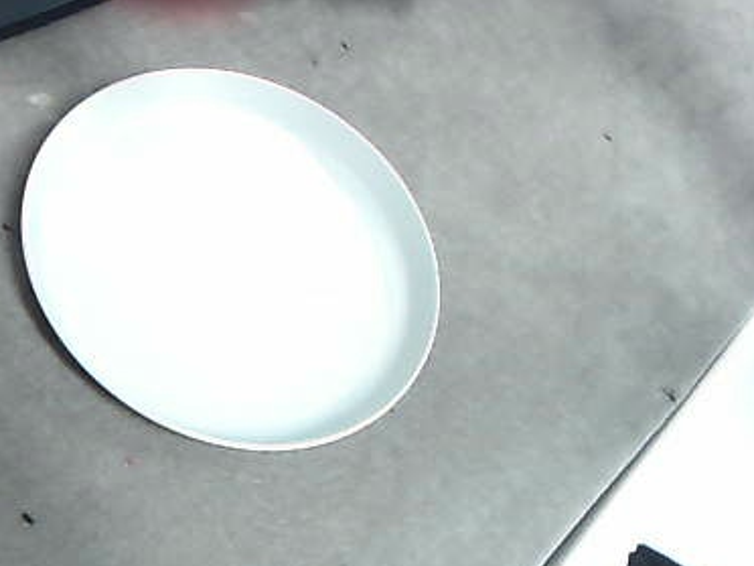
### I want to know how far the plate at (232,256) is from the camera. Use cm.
41 cm

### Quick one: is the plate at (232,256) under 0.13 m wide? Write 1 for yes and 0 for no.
0

